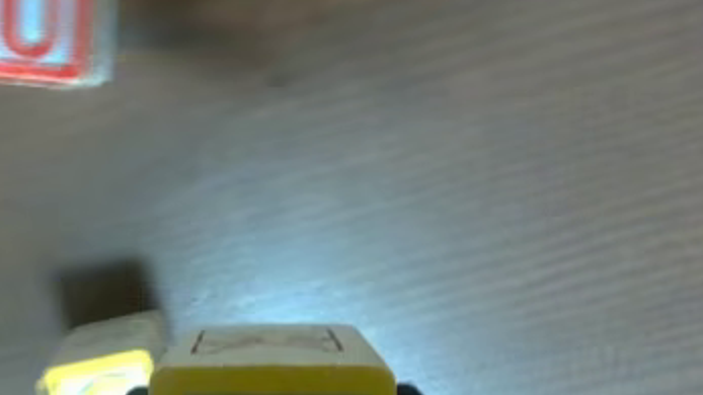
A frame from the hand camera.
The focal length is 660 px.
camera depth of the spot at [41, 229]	19.1 centimeters.
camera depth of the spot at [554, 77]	20.8 centimeters.
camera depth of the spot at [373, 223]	20.8 centimeters.
